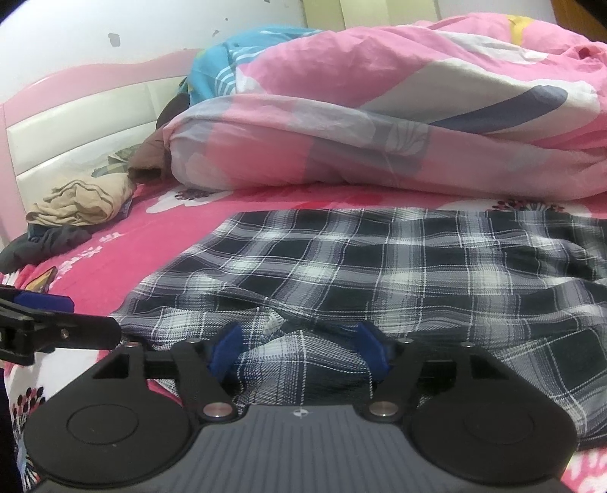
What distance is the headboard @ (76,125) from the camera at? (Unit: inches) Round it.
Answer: 27 in
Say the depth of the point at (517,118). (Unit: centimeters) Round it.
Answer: 22 cm
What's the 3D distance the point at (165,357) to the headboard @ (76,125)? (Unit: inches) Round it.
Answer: 44 in
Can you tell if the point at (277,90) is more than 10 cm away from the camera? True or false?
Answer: true
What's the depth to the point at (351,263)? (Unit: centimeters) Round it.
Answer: 22 cm
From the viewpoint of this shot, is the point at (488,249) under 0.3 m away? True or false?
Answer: true
